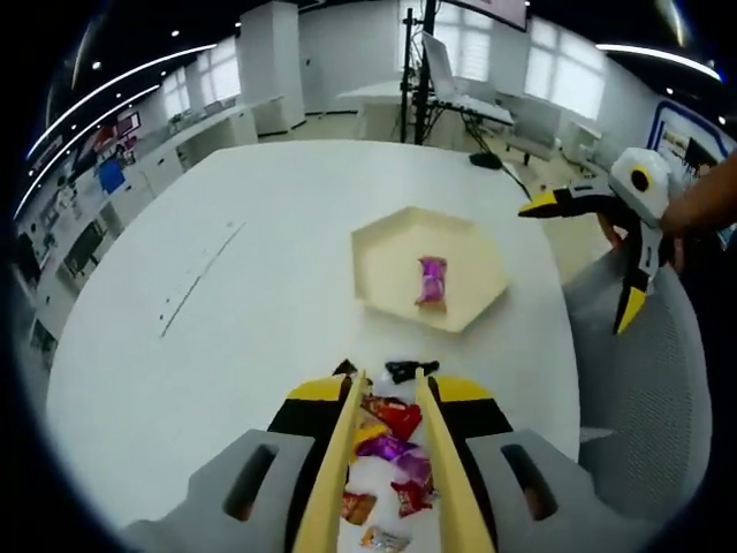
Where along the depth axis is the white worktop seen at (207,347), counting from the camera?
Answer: 0.243 metres.
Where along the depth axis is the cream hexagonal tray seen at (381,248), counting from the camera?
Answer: 0.356 metres.
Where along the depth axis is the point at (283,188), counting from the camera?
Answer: 0.497 metres.
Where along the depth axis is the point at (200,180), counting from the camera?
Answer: 0.589 metres.
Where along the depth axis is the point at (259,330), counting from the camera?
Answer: 0.267 metres.
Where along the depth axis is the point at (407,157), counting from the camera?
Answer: 0.605 metres.
